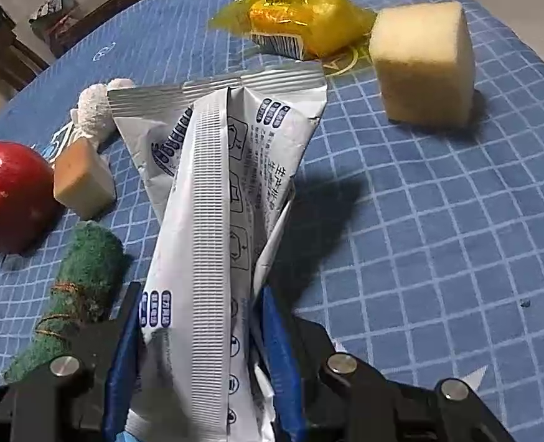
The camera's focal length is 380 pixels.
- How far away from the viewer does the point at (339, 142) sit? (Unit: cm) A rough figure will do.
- roughly 17 cm
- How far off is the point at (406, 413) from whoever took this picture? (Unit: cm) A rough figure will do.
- roughly 7 cm
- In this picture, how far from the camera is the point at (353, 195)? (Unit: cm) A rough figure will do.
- roughly 15 cm
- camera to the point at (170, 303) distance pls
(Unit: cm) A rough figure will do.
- roughly 10 cm
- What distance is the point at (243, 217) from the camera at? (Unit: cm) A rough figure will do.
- roughly 11 cm
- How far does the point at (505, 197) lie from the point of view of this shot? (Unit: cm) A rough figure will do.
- roughly 12 cm
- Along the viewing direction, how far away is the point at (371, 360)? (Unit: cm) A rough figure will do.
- roughly 11 cm
